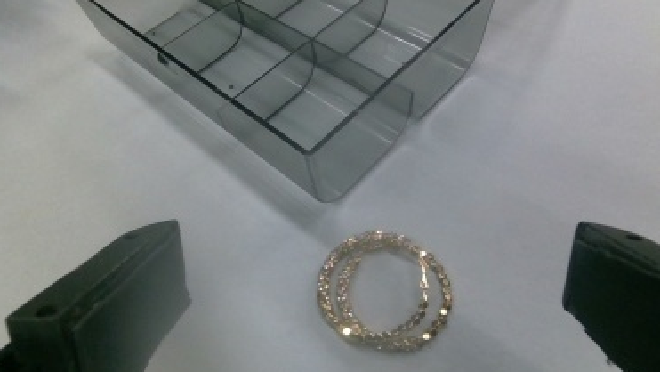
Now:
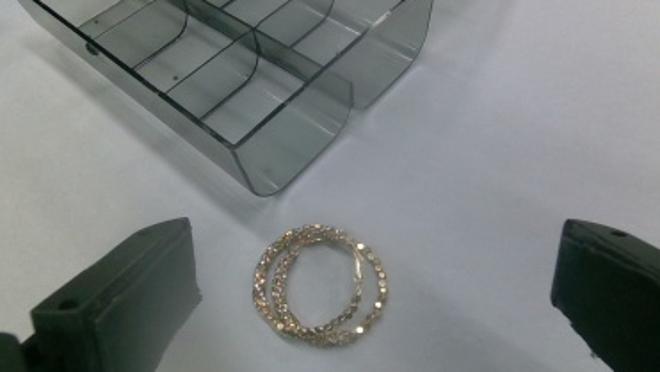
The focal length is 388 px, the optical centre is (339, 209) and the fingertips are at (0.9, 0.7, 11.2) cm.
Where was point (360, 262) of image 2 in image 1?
[425, 269]
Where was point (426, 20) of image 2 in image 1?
[481, 33]
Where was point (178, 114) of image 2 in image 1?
[251, 121]
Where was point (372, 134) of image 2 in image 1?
[428, 142]
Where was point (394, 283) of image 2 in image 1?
[458, 291]
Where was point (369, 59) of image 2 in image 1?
[427, 71]
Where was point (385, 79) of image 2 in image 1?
[440, 89]
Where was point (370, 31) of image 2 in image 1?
[433, 46]
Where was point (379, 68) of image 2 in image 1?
[436, 79]
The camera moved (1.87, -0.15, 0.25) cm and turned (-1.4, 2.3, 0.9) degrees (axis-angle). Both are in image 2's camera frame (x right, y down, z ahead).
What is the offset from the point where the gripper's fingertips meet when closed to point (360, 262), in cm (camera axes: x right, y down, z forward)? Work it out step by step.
In image 1: (425, 269)
Lens distortion: small
Corrected for the turn = (425, 269) rotated by (1.4, -2.3, -0.9) degrees = (409, 258)
Parallax in x = 409 - 360 = 49 px
Pixels from centre = 409 - 339 = 70 px
Depth = (focal length · move right - pixels from centre · move ahead) / parallax = (388 · 1.87 - 70 · 0.25) / 49 = (725.56 - 17.5) / 49 = 708.06 / 49 = 14.5 cm
Right of the camera = (x - centre x) · depth / focal length = (360 - 339) · 14.5 / 388 = 0.8 cm
Down from the camera = (y - centre y) · depth / focal length = (262 - 209) · 14.5 / 388 = 2.0 cm
From the fingertips = (right, down, depth) - fingertips = (0.8, 2.0, 14.5) - (0.9, 0.7, 11.2) = (-0.1, 1.3, 3.3) cm
Between the fingers? no
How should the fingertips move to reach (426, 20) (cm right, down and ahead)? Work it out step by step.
In image 1: (481, 33)
Lens distortion: small
Corrected for the turn = (481, 33) rotated by (1.4, -2.3, -0.9) degrees = (462, 22)
Parallax in x = 462 - 426 = 36 px
Pixels from centre = 462 - 339 = 123 px
Depth = (focal length · move right - pixels from centre · move ahead) / parallax = (388 · 1.87 - 123 · 0.25) / 36 = (725.56 - 30.75) / 36 = 694.81 / 36 = 19.3 cm
Right of the camera = (x - centre x) · depth / focal length = (426 - 339) · 19.3 / 388 = 4.3 cm
Down from the camera = (y - centre y) · depth / focal length = (20 - 209) · 19.3 / 388 = -9.4 cm
From the fingertips = (right, down, depth) - fingertips = (4.3, -9.4, 19.3) - (0.9, 0.7, 11.2) = (3.4, -10.1, 8.1) cm
Between the fingers? no
